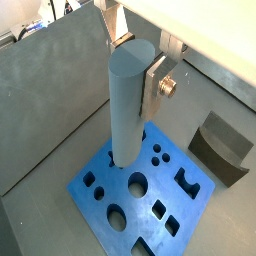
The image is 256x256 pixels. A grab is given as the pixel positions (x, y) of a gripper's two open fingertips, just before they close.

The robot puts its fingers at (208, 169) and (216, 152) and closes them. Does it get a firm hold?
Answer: Yes

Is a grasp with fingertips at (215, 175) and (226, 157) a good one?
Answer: Yes

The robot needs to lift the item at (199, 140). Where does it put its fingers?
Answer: [[223, 154], [231, 188]]

